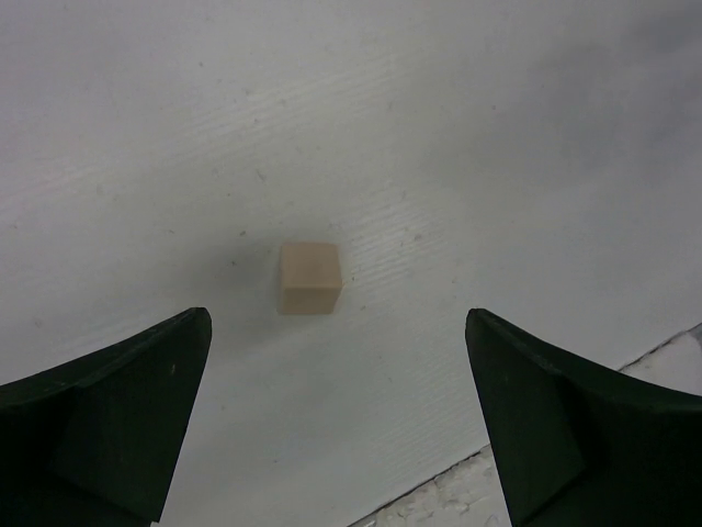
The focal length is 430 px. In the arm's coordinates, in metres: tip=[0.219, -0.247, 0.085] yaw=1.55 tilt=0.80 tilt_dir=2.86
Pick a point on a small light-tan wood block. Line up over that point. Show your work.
Small light-tan wood block: pixel (310, 269)
Going straight down, the gripper lands at: (301, 303)
Error right in the image ~ 0.005 m
Error up in the image ~ 0.017 m
Image right, in the arm's axes = (cos(yaw), sin(yaw)) = (cos(1.55), sin(1.55)) = (0.021, 1.000)
Image up, in the arm's axes = (-sin(yaw), cos(yaw)) = (-1.000, 0.021)
Move = error right * image right + error up * image up = 0.005 * (0.021, 1.000) + 0.017 * (-1.000, 0.021) = (-0.017, 0.005) m
New position = tip + move = (0.219, -0.247) + (-0.017, 0.005) = (0.202, -0.242) m
Distance to move = sqrt((-0.017)**2 + 0.005**2) = 0.018 m
Lined up to begin with (within 0.02 m)? 0.018 < 0.02, so yes
